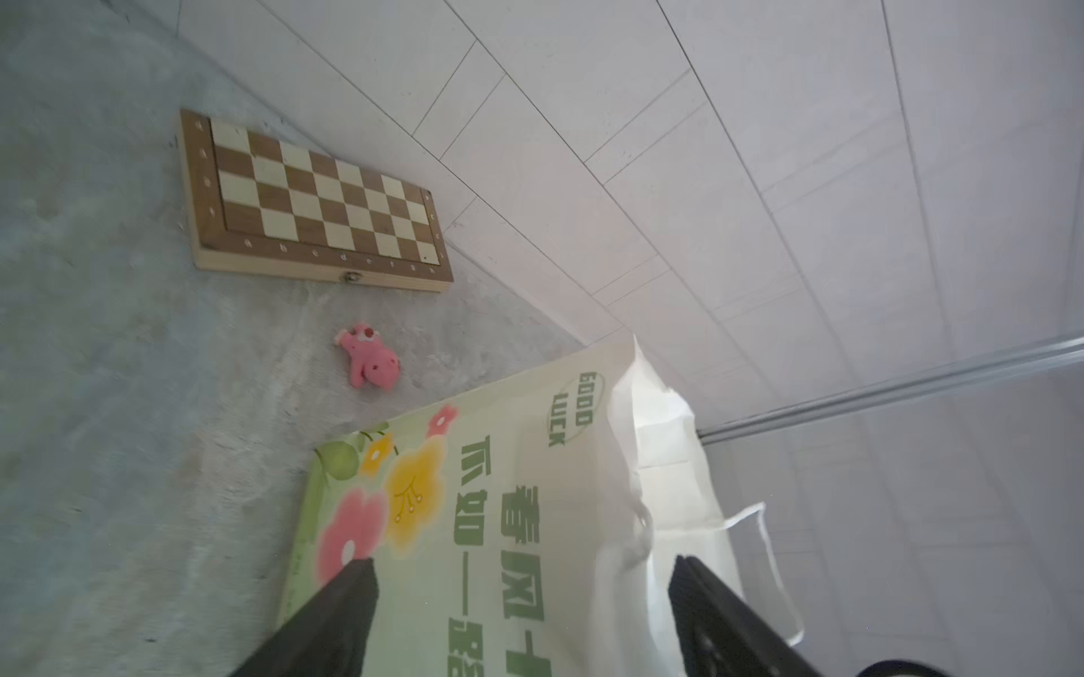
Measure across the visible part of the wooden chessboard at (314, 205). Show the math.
Real size ≈ 12.6 cm
Edges: (308, 278), (320, 153)
Size in the image = √((320 - 308)² + (278 - 153)²) = 126 px
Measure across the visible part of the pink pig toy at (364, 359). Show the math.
Real size ≈ 3.9 cm
Edges: (350, 365), (391, 350)
Size in the image = √((391 - 350)² + (365 - 350)²) = 44 px
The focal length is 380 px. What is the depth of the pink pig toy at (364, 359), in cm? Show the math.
Distance = focal length · real size / size in the image = 380 · 3.9 / 44 = 33.7 cm
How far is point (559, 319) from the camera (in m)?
0.671
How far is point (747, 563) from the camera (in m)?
0.803
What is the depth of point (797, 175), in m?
0.436
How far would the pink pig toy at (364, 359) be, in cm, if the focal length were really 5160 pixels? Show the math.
Distance = focal length · real size / size in the image = 5160 · 3.9 / 44 = 457.4 cm
